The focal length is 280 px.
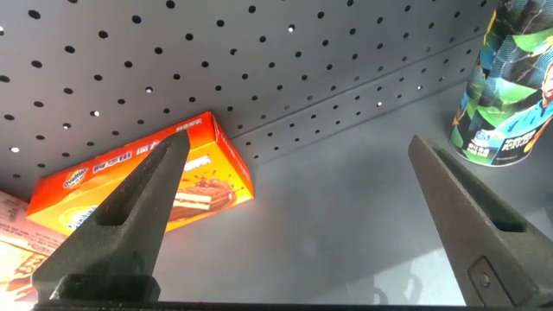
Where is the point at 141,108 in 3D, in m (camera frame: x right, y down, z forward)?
(-0.112, -0.042, 0.232)

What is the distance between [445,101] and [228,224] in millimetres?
274

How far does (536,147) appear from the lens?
26.6 cm

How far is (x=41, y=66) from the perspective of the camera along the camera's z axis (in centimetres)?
18.9

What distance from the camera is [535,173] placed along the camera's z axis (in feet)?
0.826

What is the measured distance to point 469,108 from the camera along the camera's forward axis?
0.232 m

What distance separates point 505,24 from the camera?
0.565 ft

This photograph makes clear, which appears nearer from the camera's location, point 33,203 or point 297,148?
point 33,203

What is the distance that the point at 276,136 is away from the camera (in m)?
0.299

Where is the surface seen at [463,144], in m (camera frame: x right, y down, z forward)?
(0.174, -0.013, 0.261)

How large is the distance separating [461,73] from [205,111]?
282mm

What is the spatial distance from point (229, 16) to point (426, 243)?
9.38 inches

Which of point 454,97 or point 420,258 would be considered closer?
point 420,258

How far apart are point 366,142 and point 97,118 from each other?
0.258 m

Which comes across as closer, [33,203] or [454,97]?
[33,203]

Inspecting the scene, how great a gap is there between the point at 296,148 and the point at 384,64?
12.4cm

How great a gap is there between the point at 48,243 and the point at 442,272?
13.92 inches

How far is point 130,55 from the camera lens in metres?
0.199

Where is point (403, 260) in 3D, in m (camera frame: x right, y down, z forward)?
(0.105, 0.085, 0.235)

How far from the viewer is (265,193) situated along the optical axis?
302 mm

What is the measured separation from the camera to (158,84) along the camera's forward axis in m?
0.221
